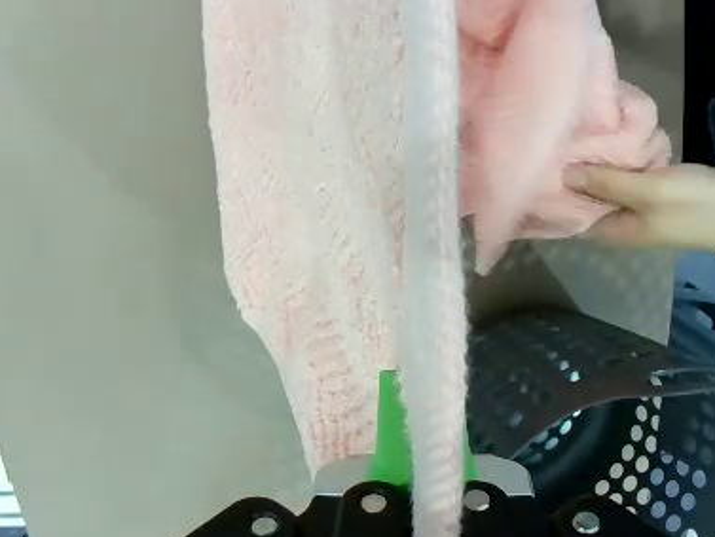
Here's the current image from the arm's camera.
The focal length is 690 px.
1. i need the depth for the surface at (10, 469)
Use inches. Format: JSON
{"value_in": 20}
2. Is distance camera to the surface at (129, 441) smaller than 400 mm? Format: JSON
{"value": false}
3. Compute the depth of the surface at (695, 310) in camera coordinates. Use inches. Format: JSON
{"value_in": 59}
